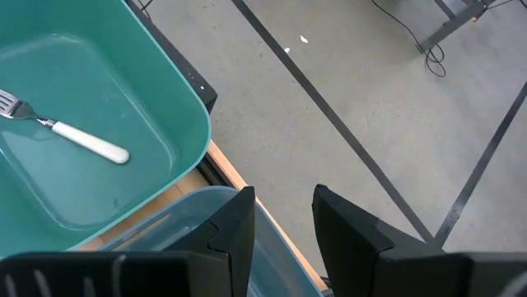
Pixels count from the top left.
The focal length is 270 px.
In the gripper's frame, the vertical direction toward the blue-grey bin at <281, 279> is down.
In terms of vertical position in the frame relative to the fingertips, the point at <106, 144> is further up.
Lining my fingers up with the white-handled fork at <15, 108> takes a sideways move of 11.2 in left.
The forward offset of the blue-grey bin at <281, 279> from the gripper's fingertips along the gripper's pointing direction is 4.5 in.
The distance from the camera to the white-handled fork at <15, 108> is 11.6 in.
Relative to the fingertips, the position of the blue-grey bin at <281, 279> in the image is lower.
